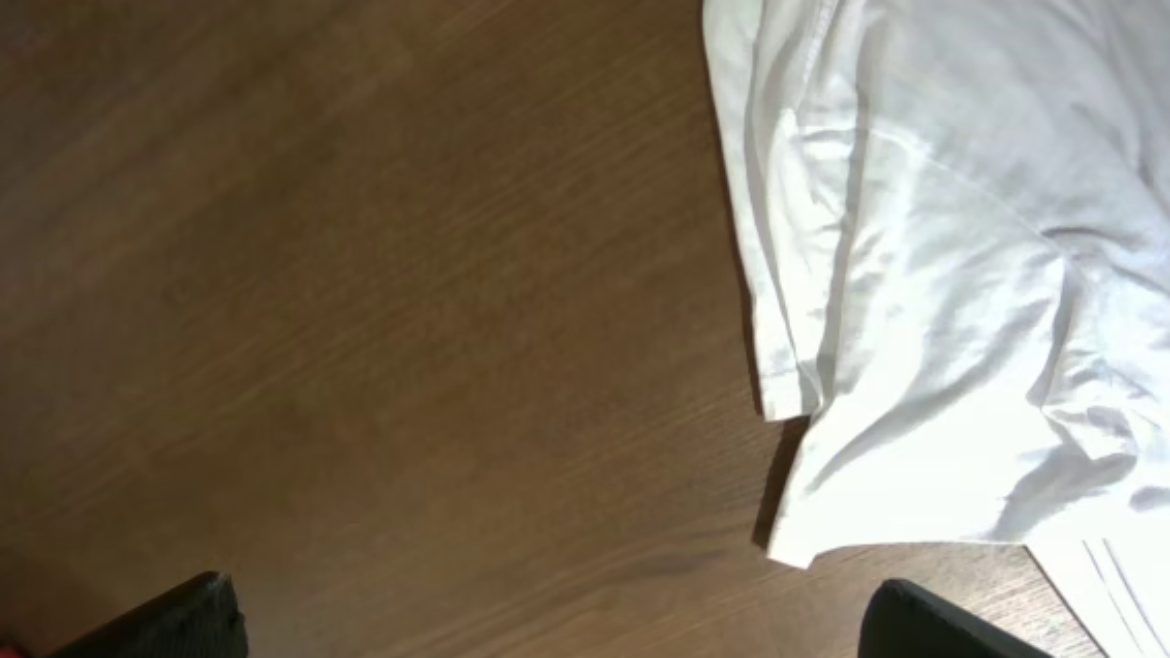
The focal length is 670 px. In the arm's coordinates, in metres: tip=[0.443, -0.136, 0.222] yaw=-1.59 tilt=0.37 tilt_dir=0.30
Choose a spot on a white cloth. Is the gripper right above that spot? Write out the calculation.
White cloth: pixel (968, 135)
Going straight down, the gripper lands at: (610, 398)
Error right in the picture ~ 0.151 m
Error up in the picture ~ 0.118 m
Picture right, in the arm's axes = (cos(yaw), sin(yaw)) = (cos(-1.59), sin(-1.59)) = (-0.019, -1.000)
Picture up, in the arm's axes = (-sin(yaw), cos(yaw)) = (1.000, -0.019)
Move = error right * picture right + error up * picture up = 0.151 * (-0.019, -1.000) + 0.118 * (1.000, -0.019) = (0.115, -0.153) m
New position = tip + move = (0.443, -0.136) + (0.115, -0.153) = (0.558, -0.289) m
Length of the move = sqrt(0.115**2 + (-0.153)**2) = 0.191 m
Lined up (within 0.02 m)? 0.191 >= 0.02, so no
